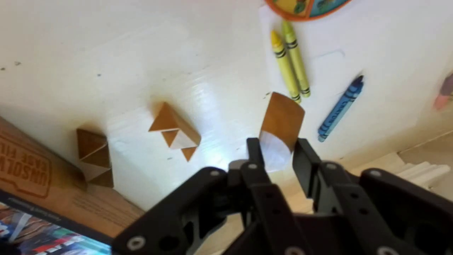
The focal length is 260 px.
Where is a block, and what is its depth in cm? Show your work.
Location: (181, 136)
Endpoints: (166, 143), (185, 120)
Size in pixels = sqrt((185 - 166)^2 + (143 - 120)^2) = 30 px
True size ≈ 2.7 cm
Distance = focal length * true size / size in pixels = 260 * 2.7 / 30 = 23.4 cm
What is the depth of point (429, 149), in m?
0.456
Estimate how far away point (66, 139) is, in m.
0.210
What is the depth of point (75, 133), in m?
0.209
